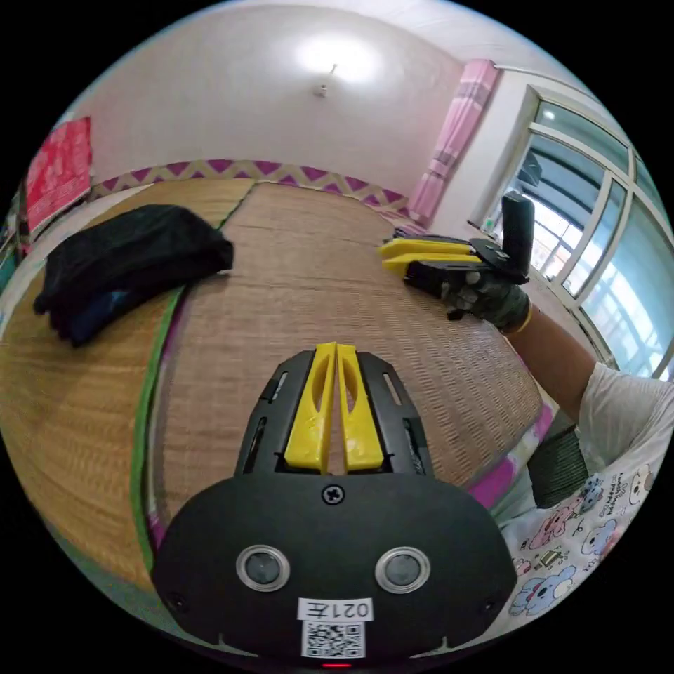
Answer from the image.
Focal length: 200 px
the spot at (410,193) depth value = 67.3in
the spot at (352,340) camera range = 13.4in
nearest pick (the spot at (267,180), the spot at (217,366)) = the spot at (217,366)
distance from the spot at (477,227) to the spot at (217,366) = 75.2in
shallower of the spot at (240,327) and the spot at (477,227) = the spot at (240,327)
